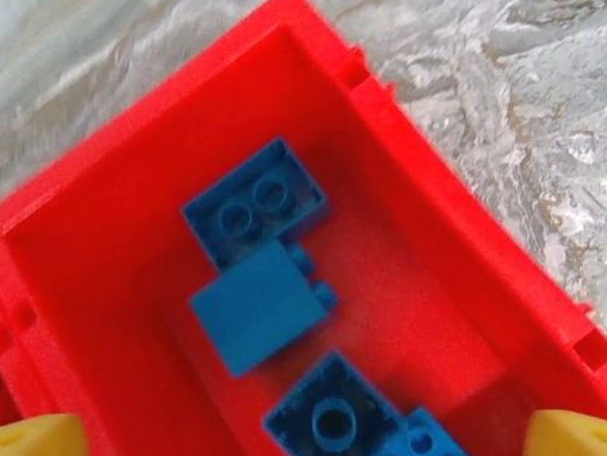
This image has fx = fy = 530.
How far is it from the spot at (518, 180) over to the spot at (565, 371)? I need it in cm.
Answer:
~9.3cm.
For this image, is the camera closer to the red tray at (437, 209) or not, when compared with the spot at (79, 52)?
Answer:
Yes.
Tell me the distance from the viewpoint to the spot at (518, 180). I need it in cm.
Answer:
~20.5cm.
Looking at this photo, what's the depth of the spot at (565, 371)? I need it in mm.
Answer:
~131mm.
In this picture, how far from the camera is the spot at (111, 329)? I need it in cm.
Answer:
~17.1cm.
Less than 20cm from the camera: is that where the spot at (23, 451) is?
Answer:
Yes.
